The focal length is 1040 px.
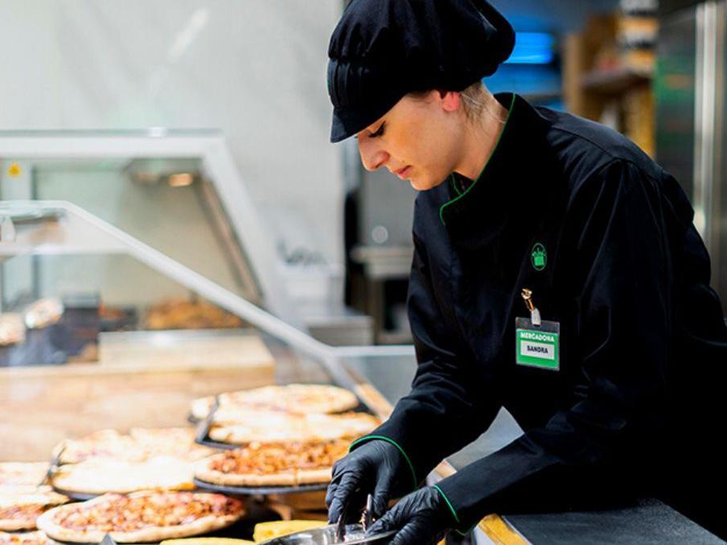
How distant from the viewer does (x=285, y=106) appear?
13.5 feet

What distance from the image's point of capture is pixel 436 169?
5.09 feet

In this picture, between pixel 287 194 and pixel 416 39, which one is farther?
pixel 287 194

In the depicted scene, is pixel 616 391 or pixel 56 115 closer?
pixel 616 391

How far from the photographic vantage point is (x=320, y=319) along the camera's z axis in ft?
12.8

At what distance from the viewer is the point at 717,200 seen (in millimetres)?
4252

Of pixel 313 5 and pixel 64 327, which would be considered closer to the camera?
pixel 64 327

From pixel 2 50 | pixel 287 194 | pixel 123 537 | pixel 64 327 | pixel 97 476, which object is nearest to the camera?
pixel 123 537

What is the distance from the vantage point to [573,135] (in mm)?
1506

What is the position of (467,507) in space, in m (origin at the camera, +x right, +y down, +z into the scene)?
(0.14, 0.31, 1.36)

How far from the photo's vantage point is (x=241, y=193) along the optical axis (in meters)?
3.22

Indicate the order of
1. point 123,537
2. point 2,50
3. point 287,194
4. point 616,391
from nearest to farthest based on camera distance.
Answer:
point 616,391 < point 123,537 < point 2,50 < point 287,194

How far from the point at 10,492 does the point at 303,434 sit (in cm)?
63

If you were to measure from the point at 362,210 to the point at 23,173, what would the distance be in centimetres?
319

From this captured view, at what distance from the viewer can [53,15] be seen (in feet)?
12.1

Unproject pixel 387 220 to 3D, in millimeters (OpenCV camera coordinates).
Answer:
(144, -311, 6230)

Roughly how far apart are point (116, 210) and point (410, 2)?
235cm

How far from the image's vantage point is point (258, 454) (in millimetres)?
2110

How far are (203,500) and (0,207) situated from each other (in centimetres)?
100

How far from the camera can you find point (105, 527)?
179 cm

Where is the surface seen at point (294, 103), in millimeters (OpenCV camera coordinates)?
(-274, -671, 4128)

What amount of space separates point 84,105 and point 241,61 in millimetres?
614

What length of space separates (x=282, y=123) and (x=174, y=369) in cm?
159
